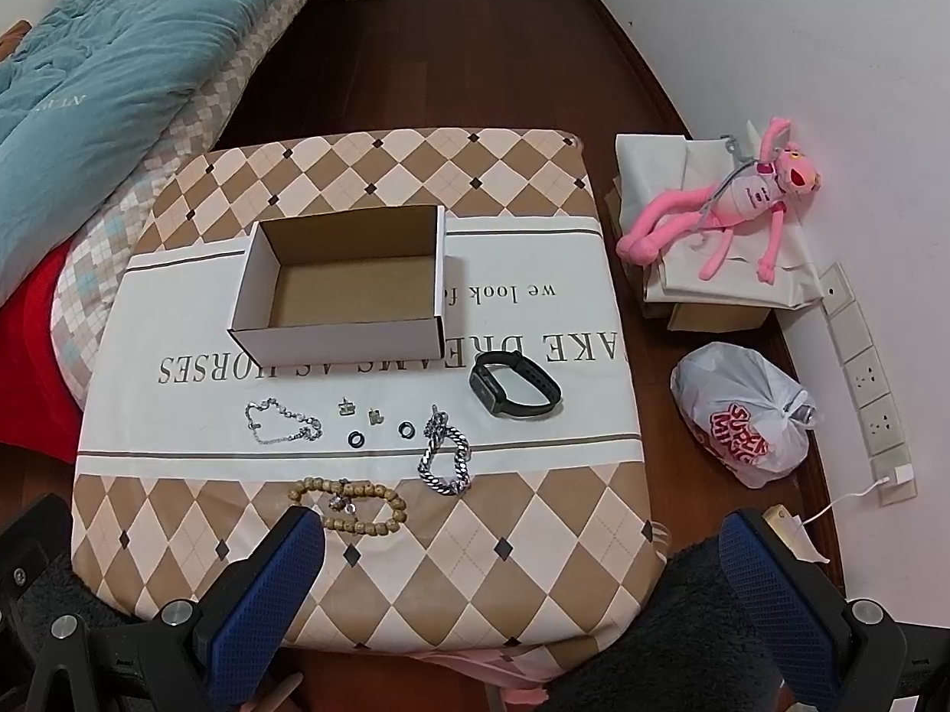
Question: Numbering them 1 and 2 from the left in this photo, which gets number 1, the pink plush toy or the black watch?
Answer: the black watch

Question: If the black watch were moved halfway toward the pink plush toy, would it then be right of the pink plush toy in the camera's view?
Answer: no

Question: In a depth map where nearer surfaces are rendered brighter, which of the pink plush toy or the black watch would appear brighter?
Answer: the black watch

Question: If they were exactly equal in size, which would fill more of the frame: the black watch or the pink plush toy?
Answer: the black watch

